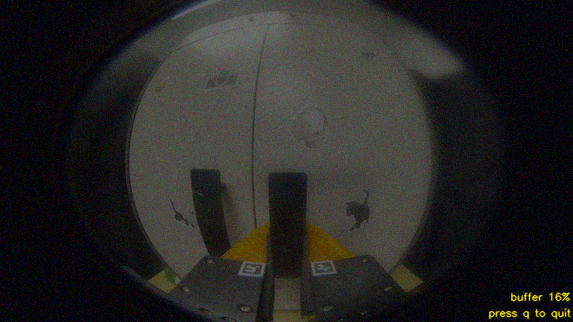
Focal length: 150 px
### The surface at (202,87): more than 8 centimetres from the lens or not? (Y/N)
Y

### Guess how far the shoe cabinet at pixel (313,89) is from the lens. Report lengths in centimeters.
15.1 centimetres

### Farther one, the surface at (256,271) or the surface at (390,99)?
the surface at (390,99)

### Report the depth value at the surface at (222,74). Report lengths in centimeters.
14.4 centimetres

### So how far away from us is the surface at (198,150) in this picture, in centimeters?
14.6 centimetres

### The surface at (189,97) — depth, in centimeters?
14.2 centimetres

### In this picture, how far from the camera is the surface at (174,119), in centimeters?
14.2 centimetres

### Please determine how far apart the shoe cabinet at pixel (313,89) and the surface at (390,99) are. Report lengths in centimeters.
12.9 centimetres

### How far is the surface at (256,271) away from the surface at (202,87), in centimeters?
22.6 centimetres

